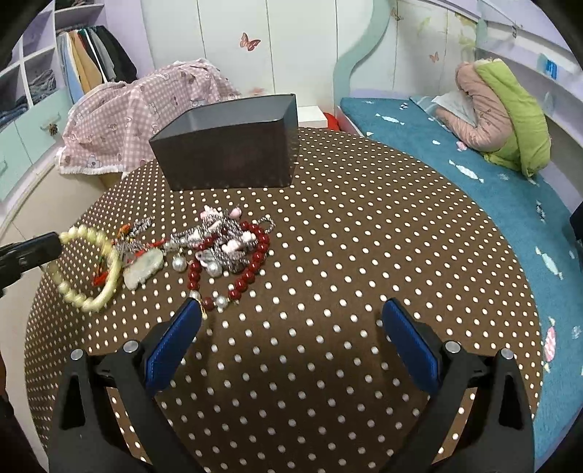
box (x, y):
<233, 153>
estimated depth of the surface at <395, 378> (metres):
0.097
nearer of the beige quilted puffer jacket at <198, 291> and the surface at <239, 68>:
beige quilted puffer jacket not found
